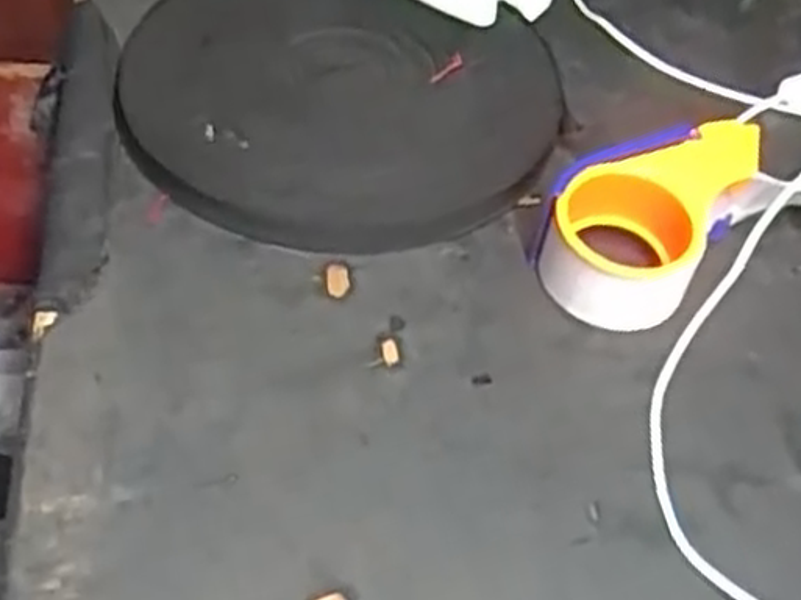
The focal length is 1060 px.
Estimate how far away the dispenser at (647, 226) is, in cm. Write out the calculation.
Opposite edges: (728, 119), (599, 330)
True span ≈ 14.1 cm
Span in pixels = √((728 − 599)² + (330 − 119)²) = 247 px
Distance = focal length × true span ÷ span in pixels = 1060 × 14.1 ÷ 247 = 60.5 cm
